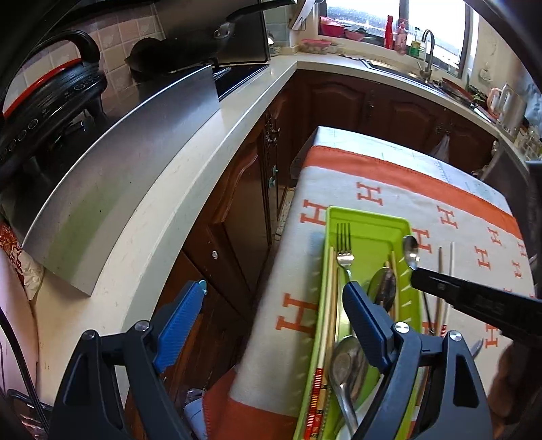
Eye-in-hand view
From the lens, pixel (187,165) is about 23.2 cm away.
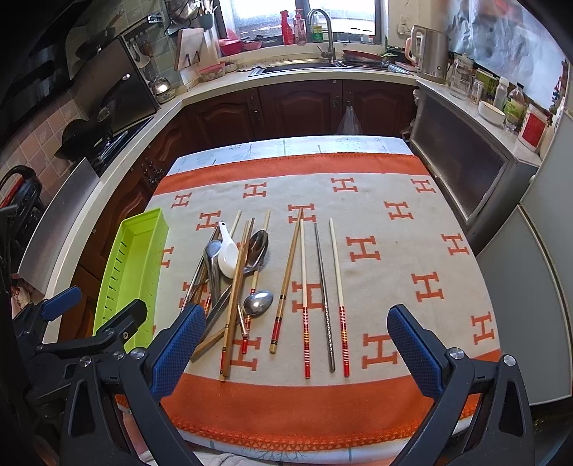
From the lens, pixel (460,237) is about 31.9 cm away.
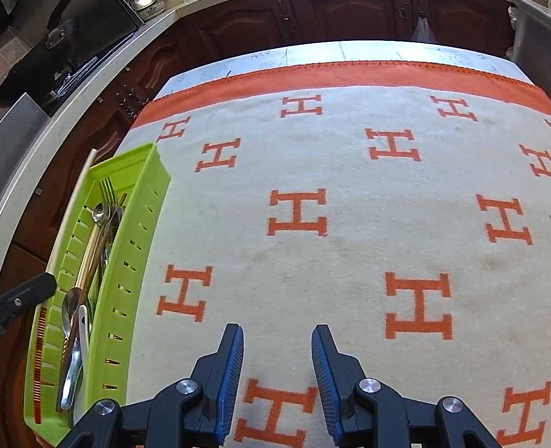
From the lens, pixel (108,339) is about 17.3 cm away.
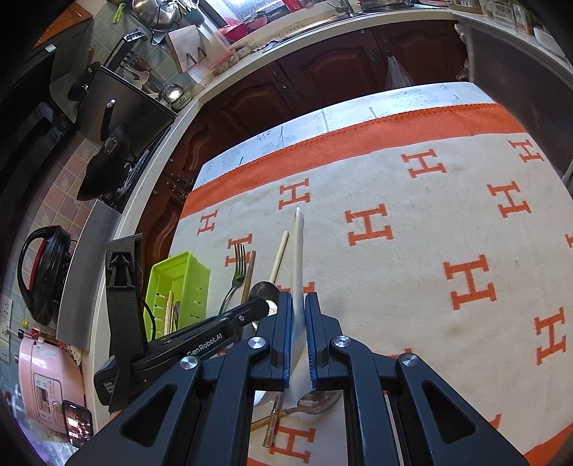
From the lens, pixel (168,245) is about 53.2 cm away.
